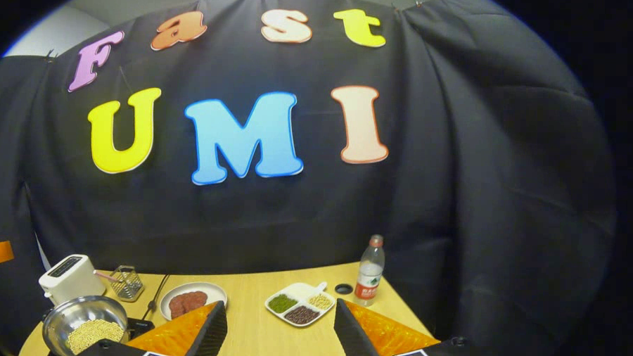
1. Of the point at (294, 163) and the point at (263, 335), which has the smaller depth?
point at (263, 335)
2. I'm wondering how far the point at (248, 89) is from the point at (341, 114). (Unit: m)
0.313
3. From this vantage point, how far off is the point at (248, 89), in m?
0.653
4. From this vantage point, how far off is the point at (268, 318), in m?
0.461
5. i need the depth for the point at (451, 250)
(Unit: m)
0.708
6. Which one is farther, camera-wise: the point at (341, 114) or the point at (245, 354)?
point at (341, 114)
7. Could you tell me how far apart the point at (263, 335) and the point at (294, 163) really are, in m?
0.562
